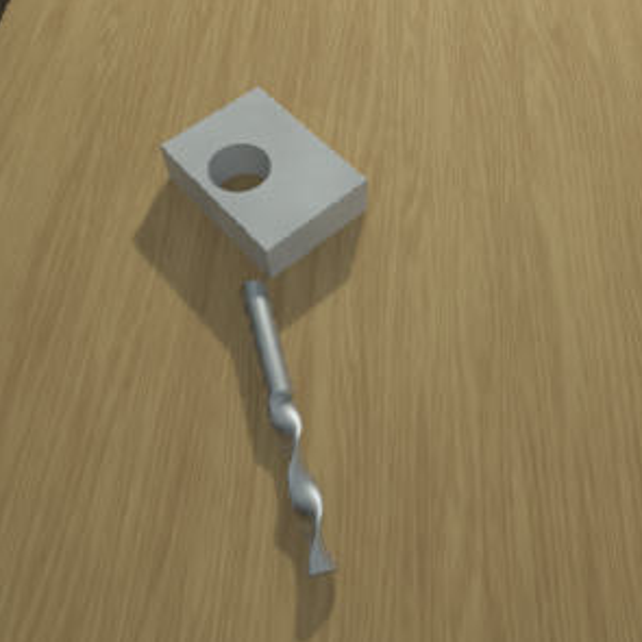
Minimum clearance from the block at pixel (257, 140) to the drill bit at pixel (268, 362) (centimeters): 0.7 cm
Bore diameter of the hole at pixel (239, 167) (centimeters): 2.9 cm
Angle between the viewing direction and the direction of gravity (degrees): 28°
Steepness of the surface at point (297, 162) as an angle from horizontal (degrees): 0°
